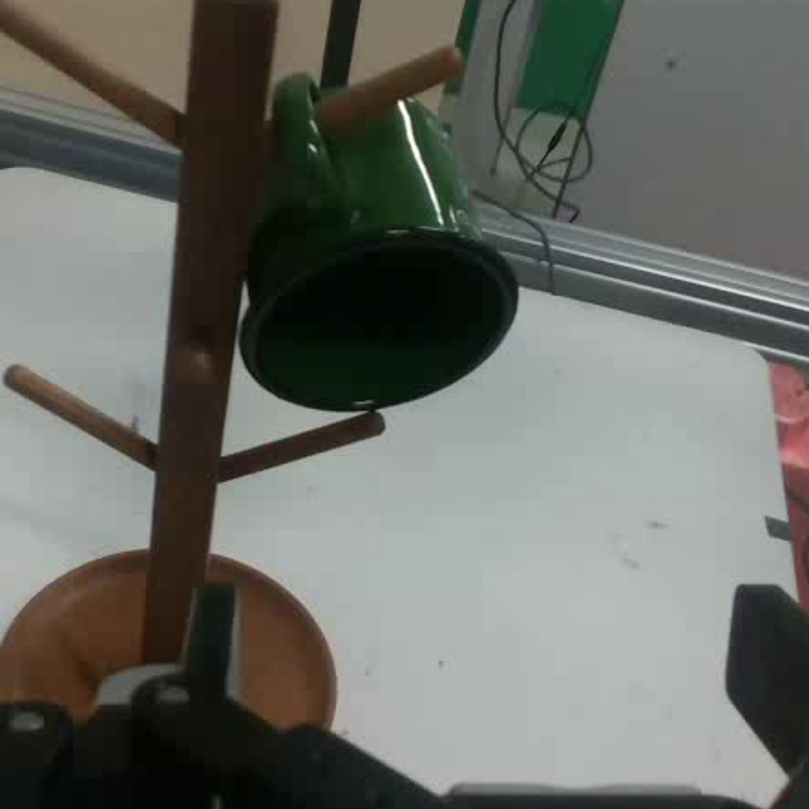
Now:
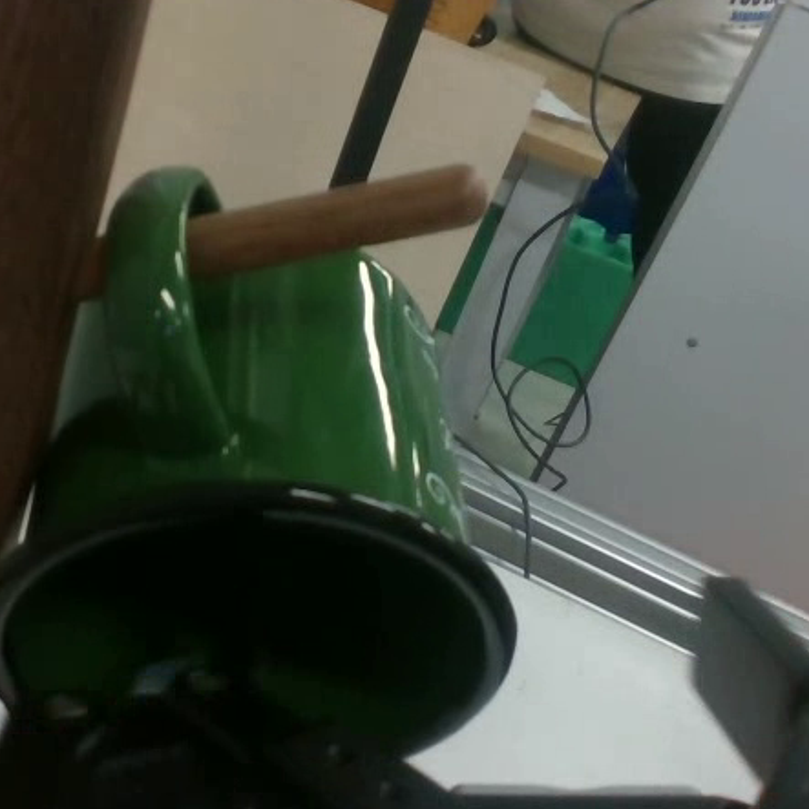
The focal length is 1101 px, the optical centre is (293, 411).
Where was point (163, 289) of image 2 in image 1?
[309, 143]
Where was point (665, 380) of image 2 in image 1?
[653, 102]
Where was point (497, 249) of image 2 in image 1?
[486, 13]
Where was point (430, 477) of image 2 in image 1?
[458, 212]
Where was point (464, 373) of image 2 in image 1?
[474, 135]
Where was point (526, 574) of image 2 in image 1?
[553, 294]
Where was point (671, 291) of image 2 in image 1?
[645, 19]
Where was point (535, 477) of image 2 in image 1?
[554, 215]
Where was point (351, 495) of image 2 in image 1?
[418, 227]
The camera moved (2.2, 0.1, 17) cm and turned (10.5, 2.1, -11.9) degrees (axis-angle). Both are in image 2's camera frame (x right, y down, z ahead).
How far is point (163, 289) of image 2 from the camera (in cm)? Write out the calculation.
Same point in image 1: (309, 143)
Lens distortion: small
Corrected for the turn = (309, 143) rotated by (-10.5, -2.1, 11.9) degrees = (302, 353)
Disparity in x = 302 − 163 = 139 px
Pixels from centre = 302 − 293 = 9 px
Depth = (focal length × move right − pixels from centre × move ahead) / disparity = (1101 × 2.2 − 9 × 17) / 139 = (2422.2 − 153) / 139 = 2269.2 / 139 = 16.3 cm
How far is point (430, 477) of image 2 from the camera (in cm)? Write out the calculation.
Same point in image 1: (458, 212)
Lens distortion: small
Corrected for the turn = (458, 212) rotated by (-10.5, -2.1, 11.9) degrees = (431, 448)
Disparity in y = 448 − 477 = -29 px
Pixels from centre = 448 − 411 = 37 px
Depth = (focal length × move down − pixels from centre × move ahead) / disparity = (1101 × 0.1 − 37 × 17) / (-29) = (110.1 − 629) / (-29) = -518.9 / (-29) = 17.9 cm
